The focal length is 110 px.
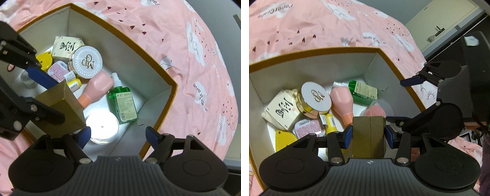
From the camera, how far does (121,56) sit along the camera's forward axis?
21.8cm

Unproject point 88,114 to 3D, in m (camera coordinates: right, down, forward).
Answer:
(-0.065, 0.028, 0.229)

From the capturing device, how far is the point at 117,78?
254 millimetres

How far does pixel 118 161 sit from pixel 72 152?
0.03 metres

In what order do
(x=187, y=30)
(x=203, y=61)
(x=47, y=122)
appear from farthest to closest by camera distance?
(x=203, y=61) → (x=187, y=30) → (x=47, y=122)

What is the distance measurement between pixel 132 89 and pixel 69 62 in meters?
0.16

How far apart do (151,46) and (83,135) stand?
0.27 meters

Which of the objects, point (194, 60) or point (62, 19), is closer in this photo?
point (62, 19)

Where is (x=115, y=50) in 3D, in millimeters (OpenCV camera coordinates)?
(-8, -104, 216)

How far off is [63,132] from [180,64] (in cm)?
41.0

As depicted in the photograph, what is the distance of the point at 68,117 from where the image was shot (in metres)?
0.13

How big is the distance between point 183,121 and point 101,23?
31.2 centimetres

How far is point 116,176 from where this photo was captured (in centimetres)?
4.1

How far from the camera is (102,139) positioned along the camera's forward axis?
0.20m

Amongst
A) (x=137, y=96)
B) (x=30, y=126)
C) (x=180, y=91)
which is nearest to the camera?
(x=30, y=126)

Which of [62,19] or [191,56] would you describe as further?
[191,56]

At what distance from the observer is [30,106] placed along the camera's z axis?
7.4 cm

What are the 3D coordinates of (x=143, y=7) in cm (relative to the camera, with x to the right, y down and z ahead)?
(10.1, -38.5, 33.4)

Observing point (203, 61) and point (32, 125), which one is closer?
point (32, 125)

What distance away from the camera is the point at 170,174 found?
0.137 feet

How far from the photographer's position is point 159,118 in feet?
0.55

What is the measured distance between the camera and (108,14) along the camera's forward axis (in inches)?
10.02

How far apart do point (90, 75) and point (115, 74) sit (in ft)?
0.19
